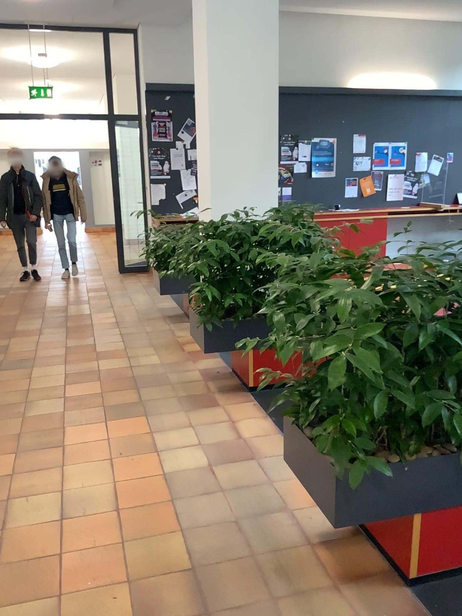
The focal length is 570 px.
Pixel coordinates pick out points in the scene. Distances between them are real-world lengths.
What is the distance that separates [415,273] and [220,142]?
9.73 ft

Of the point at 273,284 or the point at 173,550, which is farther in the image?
the point at 173,550

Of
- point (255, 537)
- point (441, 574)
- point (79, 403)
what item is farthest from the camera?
point (79, 403)

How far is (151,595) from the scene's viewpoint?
207 cm

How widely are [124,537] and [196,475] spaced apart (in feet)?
1.87

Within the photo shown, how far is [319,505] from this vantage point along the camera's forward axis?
2004 millimetres

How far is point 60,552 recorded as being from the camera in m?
2.32

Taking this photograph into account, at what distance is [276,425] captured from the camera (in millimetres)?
3430

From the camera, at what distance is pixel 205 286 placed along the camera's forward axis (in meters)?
3.73

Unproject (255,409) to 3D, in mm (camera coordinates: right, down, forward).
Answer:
(158, 654, 3658)

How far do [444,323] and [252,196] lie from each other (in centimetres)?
301

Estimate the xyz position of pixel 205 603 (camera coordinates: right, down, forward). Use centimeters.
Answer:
(-9, 106, 203)

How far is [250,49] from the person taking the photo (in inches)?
175

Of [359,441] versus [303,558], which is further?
[303,558]

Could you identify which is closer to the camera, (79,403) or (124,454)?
(124,454)

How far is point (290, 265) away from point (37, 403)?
8.23 feet

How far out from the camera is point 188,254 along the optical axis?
12.9ft

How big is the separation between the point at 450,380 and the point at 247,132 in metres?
3.21

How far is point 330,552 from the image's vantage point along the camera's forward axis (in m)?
2.27

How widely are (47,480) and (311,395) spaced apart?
1603mm

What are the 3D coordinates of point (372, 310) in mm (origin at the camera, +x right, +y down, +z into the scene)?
(423, 8, 1687)

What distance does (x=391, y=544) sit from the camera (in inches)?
86.3

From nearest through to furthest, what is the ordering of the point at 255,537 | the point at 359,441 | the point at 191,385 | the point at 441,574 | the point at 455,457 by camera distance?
the point at 359,441
the point at 455,457
the point at 441,574
the point at 255,537
the point at 191,385
